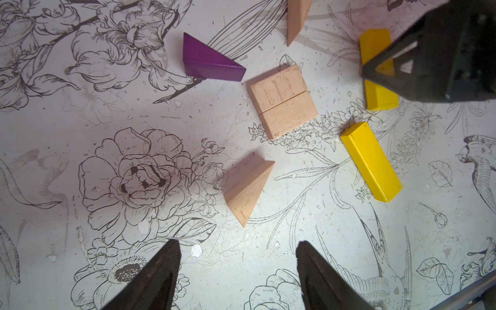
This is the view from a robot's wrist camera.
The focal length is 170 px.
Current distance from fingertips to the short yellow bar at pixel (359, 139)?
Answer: 0.186 metres
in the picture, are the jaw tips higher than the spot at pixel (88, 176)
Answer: no
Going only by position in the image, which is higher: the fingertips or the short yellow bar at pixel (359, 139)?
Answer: the short yellow bar at pixel (359, 139)
